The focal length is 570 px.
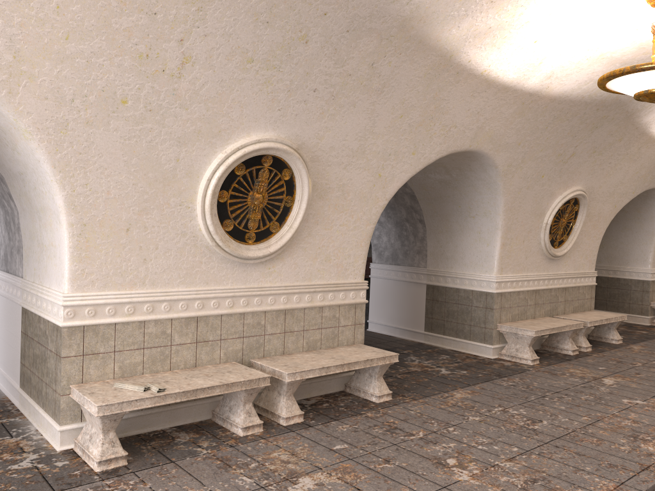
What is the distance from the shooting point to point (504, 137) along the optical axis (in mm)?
7107

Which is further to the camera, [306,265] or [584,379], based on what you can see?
[584,379]

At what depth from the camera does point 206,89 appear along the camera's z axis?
452 cm

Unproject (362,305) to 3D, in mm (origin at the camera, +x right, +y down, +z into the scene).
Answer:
(403, 699, 6560)

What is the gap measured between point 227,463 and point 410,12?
392 centimetres

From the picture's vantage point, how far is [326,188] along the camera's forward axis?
5869 mm

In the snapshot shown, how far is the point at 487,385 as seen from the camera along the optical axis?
6.84 metres

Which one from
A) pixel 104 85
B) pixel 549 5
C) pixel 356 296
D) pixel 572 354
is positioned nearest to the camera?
pixel 104 85

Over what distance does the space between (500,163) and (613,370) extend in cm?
333

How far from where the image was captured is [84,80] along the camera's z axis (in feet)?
13.1

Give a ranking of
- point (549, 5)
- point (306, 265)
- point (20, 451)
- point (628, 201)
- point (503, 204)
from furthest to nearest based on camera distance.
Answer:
1. point (628, 201)
2. point (503, 204)
3. point (306, 265)
4. point (549, 5)
5. point (20, 451)

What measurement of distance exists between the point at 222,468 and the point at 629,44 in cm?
584

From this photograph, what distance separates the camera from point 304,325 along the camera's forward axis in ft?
19.7

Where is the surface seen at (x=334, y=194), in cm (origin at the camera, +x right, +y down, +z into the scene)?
(7, -54, 597)

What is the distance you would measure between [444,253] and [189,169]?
207 inches

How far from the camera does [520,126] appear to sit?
7.11m

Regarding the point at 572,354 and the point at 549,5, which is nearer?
the point at 549,5

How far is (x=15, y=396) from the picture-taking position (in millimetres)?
5544

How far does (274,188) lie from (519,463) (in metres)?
3.19

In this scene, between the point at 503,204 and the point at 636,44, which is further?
the point at 503,204

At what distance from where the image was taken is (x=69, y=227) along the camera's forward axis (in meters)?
4.36

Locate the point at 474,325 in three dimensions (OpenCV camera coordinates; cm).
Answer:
(224, 122, 861)

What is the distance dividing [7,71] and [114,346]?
7.31 ft
